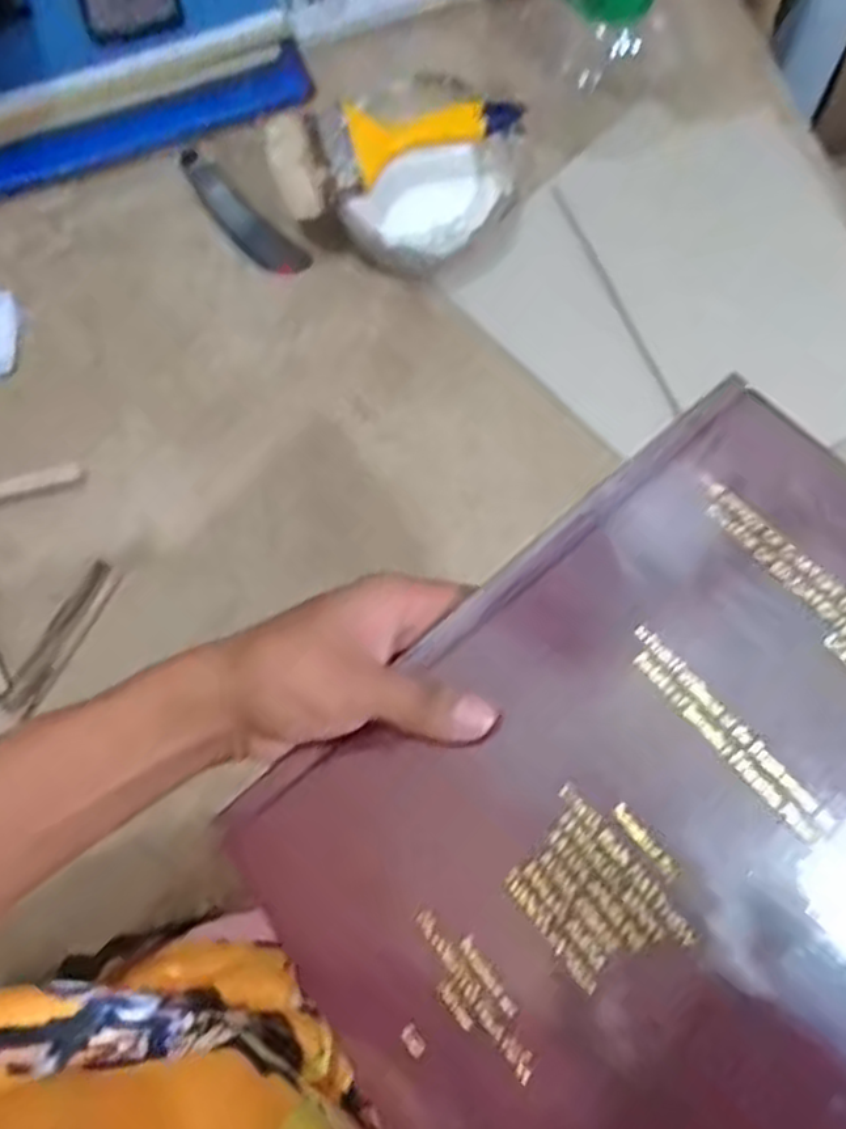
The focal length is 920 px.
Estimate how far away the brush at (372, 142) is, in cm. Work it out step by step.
Opposite edges: (288, 211), (522, 105)
Real span across the line of sight ≈ 19.5 cm
Span in pixels = √((522 - 288)² + (211 - 105)²) = 257 px
Depth = focal length × real span / span in pixels = 920 × 19.5 / 257 = 69.8 cm
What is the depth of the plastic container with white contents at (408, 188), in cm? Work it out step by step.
Opposite edges: (317, 130), (522, 130)
Real span across the line of sight ≈ 16.2 cm
Span in pixels = 522 - 317 = 205 px
Depth = focal length × real span / span in pixels = 920 × 16.2 / 205 = 72.7 cm
